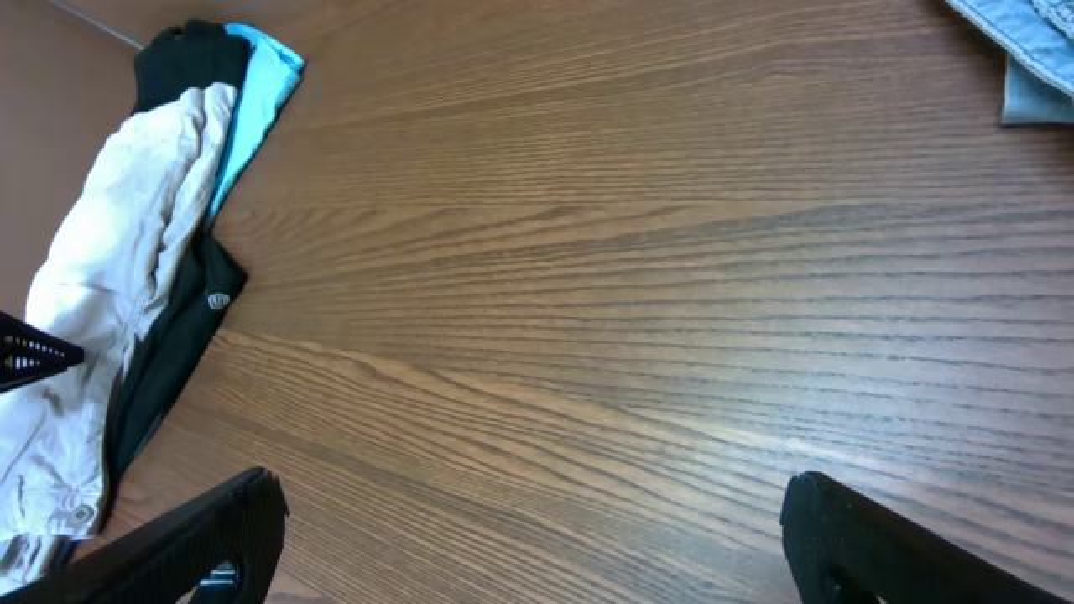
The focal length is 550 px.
Operator: How long is the black garment near <210, 279> physically?
a: 0.52 m b: 0.75 m c: 0.36 m d: 0.25 m
Robot: d
Operator: What is the distance between the camera and the black garment near <210, 279>?
a: 0.27 m b: 1.01 m c: 0.52 m
Robot: c
